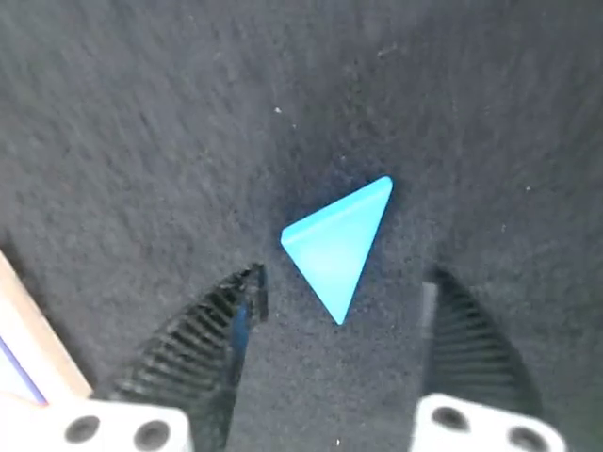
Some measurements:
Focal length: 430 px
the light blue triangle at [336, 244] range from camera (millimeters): 118
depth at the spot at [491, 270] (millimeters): 127
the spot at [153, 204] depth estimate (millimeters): 124
